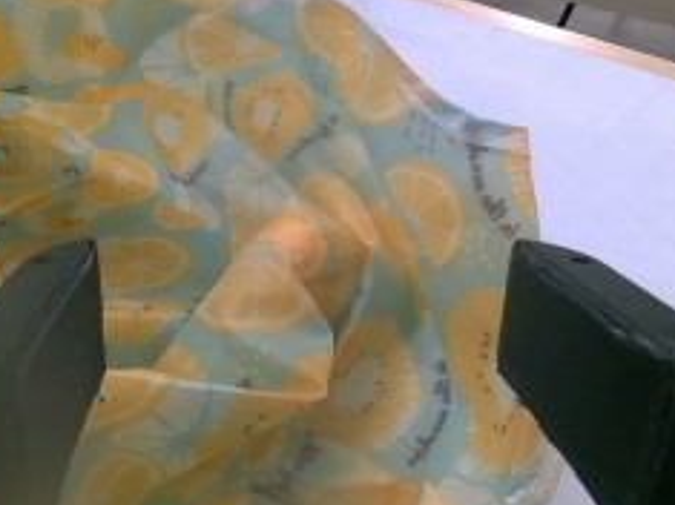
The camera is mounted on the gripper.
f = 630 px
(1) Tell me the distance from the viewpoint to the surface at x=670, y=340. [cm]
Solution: 7 centimetres
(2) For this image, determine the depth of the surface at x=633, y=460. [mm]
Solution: 77 millimetres
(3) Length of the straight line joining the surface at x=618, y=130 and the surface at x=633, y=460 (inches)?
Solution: 14 inches
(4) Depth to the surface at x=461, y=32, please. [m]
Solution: 0.48 metres
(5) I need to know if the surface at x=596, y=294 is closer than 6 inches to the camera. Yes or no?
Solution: Yes
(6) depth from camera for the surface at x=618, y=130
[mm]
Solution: 387 millimetres
